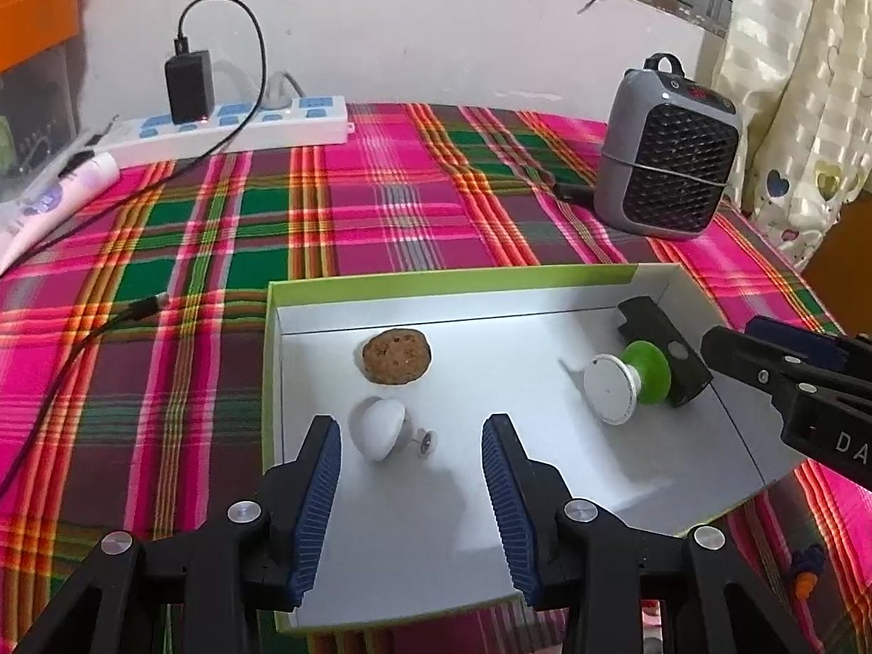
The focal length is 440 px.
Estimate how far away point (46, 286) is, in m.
0.22
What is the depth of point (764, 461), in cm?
16.8
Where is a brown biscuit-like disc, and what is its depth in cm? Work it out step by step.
Position in the image: (396, 357)
Endpoints: (362, 357), (430, 357)
Span in the image = 430 - 362 = 68 px
Real span: about 2.9 cm
Distance from the camera = focal length * real span / span in the image = 440 * 2.9 / 68 = 18.8 cm
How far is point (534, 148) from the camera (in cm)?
42.1
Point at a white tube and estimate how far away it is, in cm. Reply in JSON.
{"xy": [90, 179], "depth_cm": 28.1}
